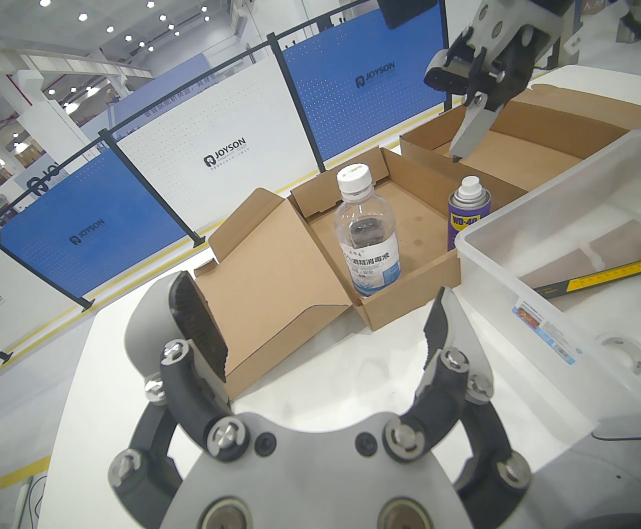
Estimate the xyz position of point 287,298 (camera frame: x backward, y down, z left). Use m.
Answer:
(-0.330, 0.032, 0.038)

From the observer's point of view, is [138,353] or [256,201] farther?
[256,201]

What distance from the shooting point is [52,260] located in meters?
2.19

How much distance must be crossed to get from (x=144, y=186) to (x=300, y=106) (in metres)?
1.56

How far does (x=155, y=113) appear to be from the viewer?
1.89 metres

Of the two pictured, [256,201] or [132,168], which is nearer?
[256,201]

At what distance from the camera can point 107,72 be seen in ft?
8.59

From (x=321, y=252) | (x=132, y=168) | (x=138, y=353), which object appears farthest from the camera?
(x=132, y=168)

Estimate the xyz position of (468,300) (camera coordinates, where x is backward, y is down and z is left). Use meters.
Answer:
(-0.289, 0.032, -0.187)

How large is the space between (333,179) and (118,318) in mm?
584

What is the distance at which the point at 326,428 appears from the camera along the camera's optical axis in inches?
10.14

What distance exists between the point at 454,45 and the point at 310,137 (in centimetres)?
231.8

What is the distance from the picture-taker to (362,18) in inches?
70.07

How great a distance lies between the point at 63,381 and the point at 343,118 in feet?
11.01

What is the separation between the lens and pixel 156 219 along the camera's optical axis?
2283 millimetres

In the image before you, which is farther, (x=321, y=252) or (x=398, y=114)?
(x=398, y=114)

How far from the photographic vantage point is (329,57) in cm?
190.2

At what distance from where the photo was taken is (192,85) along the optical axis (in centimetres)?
185.6

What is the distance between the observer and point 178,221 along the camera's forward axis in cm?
234.9

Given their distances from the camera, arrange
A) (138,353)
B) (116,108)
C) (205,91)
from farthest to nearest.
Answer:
(116,108), (205,91), (138,353)

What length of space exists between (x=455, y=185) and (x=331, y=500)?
0.39m

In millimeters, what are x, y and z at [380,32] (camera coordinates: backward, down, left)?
(-1868, -2014, -543)

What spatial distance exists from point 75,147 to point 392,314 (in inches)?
138.89
